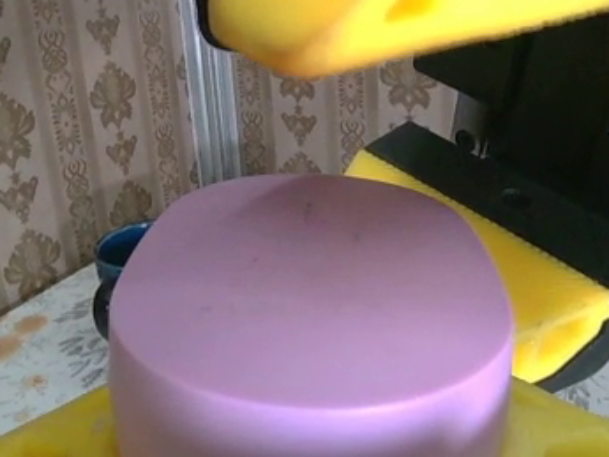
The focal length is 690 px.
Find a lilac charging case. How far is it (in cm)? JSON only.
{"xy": [309, 327], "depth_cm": 5.7}
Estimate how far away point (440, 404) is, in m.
0.053
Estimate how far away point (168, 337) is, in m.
0.056
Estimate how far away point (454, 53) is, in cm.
14.5
